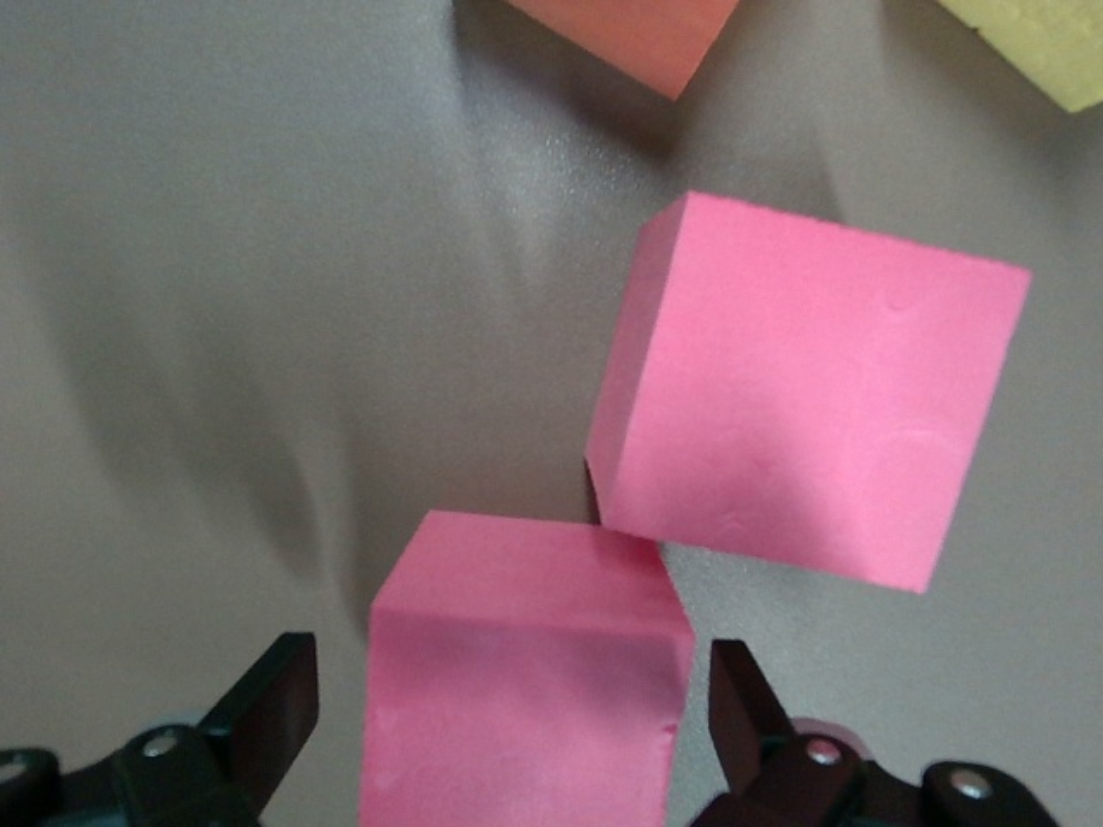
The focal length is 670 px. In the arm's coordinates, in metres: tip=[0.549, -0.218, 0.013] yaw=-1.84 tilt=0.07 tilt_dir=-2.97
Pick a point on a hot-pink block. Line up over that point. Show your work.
Hot-pink block: pixel (519, 674)
Where the gripper would land: (515, 673)
Offset right in the image ≈ 0.002 m
Offset up in the image ≈ 0.021 m
Image right, in the arm's axes = (cos(yaw), sin(yaw)) = (cos(-1.84), sin(-1.84)) = (-0.266, -0.964)
Image up, in the arm's axes = (-sin(yaw), cos(yaw)) = (0.964, -0.266)
Move = offset right × image right + offset up × image up = 0.002 × (-0.266, -0.964) + 0.021 × (0.964, -0.266) = (0.020, -0.008) m
Goal = tip + move = (0.549, -0.218) + (0.020, -0.008) = (0.569, -0.226) m
Length of the move = √(0.020² + (-0.008)²) = 0.022 m
Lined up already (within 0.02 m)? 0.022 ≥ 0.02, so no
